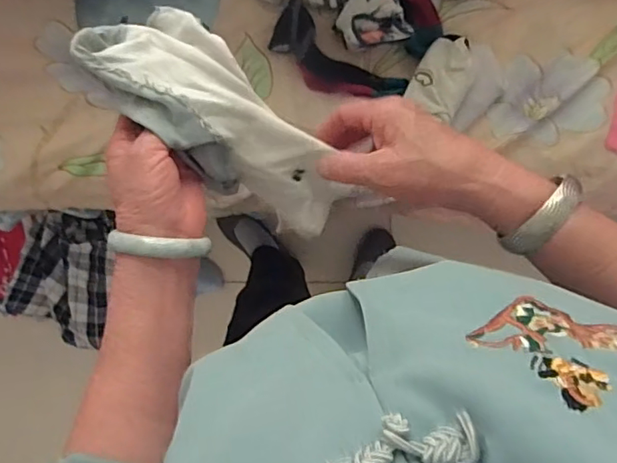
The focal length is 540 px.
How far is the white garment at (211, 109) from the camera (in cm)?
41.3
